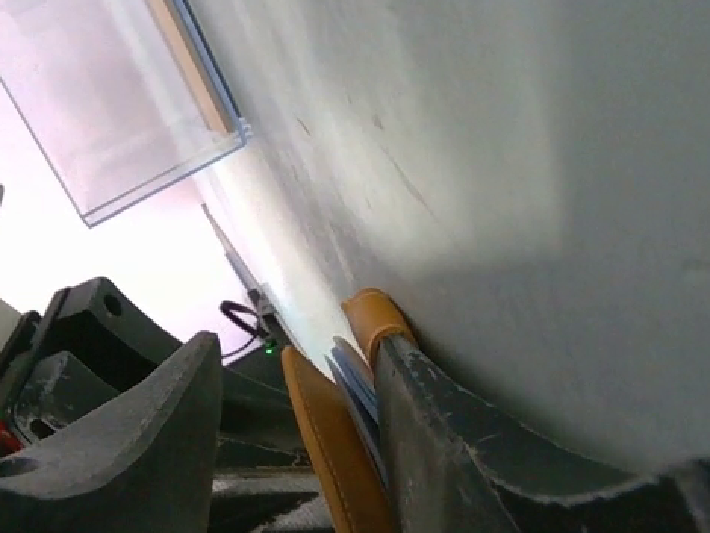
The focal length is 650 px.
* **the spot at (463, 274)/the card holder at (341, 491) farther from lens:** the card holder at (341, 491)
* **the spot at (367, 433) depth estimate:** 0.164 meters
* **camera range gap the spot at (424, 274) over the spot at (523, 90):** 0.059 meters
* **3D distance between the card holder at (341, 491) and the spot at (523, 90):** 0.104 meters
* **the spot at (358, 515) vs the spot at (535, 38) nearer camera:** the spot at (535, 38)
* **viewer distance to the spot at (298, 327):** 0.422 meters
